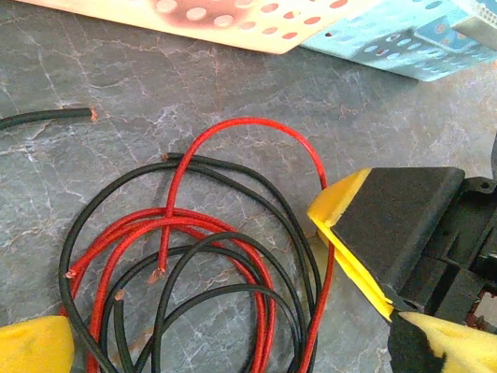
- How far ahead of the fingertips, in the direction they point, is the blue basket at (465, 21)?
(a) 73.6cm
(b) 15.9cm
(c) 34.2cm
(d) 7.4cm
- b
- What would it take, sideways and vertically, for the arm to point at the blue basket?
(a) right by 13.2cm / down by 7.2cm
(b) left by 13.2cm / down by 7.2cm
(c) left by 13.2cm / up by 7.2cm
(d) right by 13.2cm / up by 7.2cm
- d
